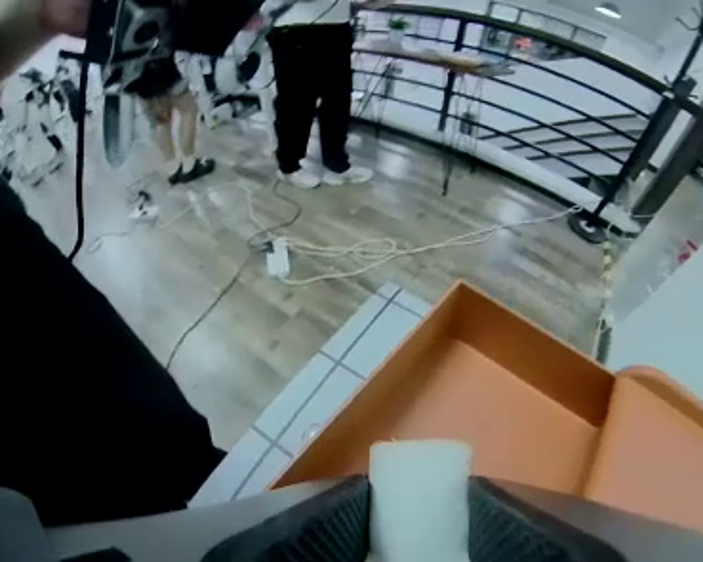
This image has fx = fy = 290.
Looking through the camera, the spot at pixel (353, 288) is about 51 in away.
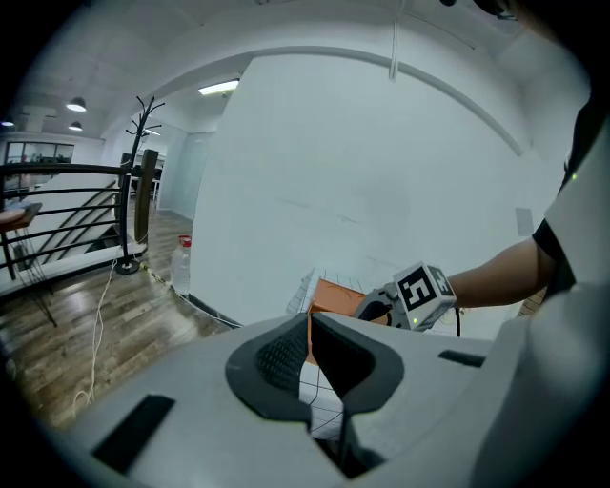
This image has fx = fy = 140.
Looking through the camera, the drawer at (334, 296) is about 16 in away.
